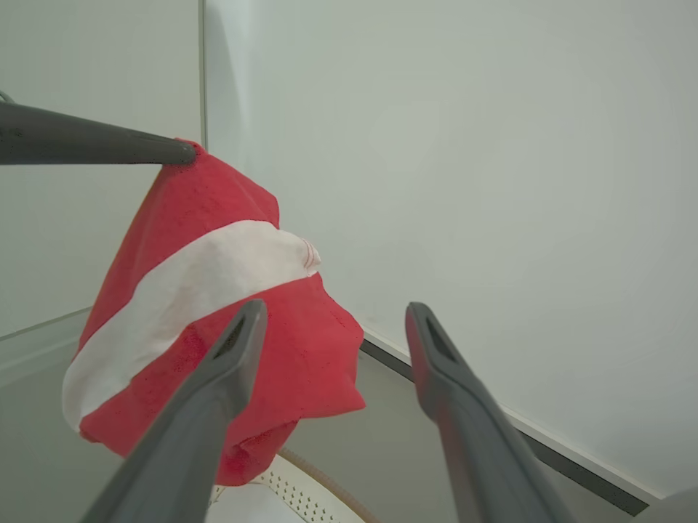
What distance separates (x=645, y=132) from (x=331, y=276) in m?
0.662

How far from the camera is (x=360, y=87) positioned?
73.8 centimetres

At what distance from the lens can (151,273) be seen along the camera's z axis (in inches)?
6.49

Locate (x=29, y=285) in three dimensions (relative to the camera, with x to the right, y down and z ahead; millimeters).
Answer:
(-582, 43, 609)

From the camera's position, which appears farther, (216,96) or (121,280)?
(216,96)

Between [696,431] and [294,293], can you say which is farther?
[696,431]

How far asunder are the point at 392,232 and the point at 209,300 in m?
0.634

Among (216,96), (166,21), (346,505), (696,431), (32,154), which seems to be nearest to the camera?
(32,154)

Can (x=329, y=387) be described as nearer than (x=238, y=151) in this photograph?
Yes

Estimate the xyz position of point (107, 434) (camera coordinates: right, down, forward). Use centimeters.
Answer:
(-12.7, 9.0, 17.2)

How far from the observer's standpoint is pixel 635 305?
0.520 metres

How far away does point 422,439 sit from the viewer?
2.288 feet

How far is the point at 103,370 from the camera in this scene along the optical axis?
0.562 ft

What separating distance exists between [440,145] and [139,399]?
2.059 feet

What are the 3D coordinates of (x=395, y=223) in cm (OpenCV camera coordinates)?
(9.7, -8.0, 76.6)

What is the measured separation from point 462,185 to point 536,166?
126 millimetres

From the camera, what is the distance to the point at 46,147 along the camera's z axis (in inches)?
4.92

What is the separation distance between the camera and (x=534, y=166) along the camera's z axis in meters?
0.569

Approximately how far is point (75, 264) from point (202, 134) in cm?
38.4

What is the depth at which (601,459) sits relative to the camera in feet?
1.963

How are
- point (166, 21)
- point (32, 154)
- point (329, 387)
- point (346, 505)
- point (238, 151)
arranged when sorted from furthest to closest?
point (238, 151)
point (166, 21)
point (346, 505)
point (329, 387)
point (32, 154)

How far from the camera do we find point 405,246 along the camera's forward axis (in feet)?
2.501

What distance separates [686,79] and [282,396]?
0.596m
